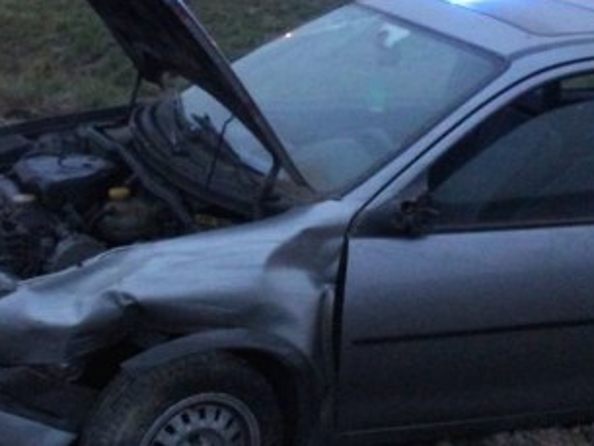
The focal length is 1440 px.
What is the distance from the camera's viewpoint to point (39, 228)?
445 cm

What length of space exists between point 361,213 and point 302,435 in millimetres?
653

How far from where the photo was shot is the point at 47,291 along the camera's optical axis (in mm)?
3839

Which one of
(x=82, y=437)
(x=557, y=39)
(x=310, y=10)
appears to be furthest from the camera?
(x=310, y=10)

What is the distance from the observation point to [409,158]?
4227 millimetres

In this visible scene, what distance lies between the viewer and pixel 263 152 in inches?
175

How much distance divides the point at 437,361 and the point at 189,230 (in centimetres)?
82

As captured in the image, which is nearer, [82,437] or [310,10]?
[82,437]

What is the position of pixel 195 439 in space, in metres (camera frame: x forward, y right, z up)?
(3.96, -0.28, -0.59)

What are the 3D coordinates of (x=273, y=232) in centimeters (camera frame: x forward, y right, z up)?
(405, -7, -3)

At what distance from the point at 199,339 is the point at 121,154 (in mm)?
1101

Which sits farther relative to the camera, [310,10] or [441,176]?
[310,10]

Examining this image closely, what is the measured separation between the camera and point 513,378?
14.4ft

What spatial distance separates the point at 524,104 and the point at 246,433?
1.31 metres

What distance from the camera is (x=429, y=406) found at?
4.32m

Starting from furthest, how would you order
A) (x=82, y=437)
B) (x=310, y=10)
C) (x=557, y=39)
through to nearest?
(x=310, y=10), (x=557, y=39), (x=82, y=437)

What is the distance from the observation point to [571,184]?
4.45m

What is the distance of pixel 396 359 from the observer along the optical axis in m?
4.20

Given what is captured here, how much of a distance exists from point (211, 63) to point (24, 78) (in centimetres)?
652

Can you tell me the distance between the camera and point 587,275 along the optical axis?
4379 millimetres

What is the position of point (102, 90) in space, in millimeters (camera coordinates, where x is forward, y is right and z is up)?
(9995, -1365, 927)

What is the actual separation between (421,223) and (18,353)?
121 cm

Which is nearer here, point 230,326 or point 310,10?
point 230,326
